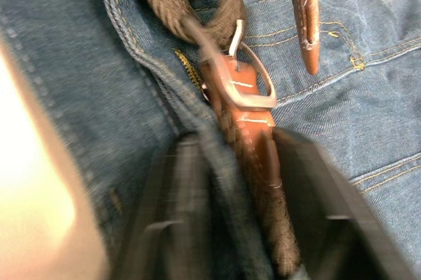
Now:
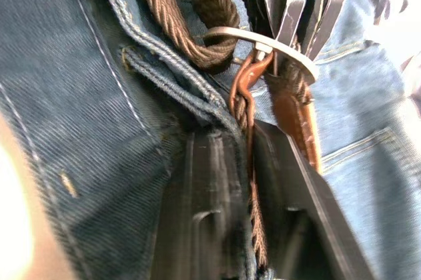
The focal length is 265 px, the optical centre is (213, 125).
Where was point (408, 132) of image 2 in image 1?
out of view
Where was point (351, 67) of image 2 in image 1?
[414, 66]
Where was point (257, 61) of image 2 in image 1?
moved
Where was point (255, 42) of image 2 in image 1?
moved
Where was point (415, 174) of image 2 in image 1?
out of view
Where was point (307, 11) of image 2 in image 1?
moved
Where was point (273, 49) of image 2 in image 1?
moved
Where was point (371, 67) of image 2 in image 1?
out of view
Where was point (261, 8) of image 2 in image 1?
moved
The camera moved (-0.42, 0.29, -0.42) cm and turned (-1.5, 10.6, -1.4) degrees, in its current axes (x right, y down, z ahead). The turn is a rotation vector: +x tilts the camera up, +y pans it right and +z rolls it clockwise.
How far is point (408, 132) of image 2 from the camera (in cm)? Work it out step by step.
Same point in image 1: out of view, so can't triangulate
Depth ≈ 24.8 cm
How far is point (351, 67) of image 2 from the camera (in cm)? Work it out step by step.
Same point in image 1: (414, 66)
Lens distortion: small
With the camera's turn undone = (414, 66) rotated by (1.5, -10.6, 1.4) degrees = (348, 69)
Disparity in x = 348 - 351 = -3 px, too small to triangulate
Depth ≈ 27.0 cm
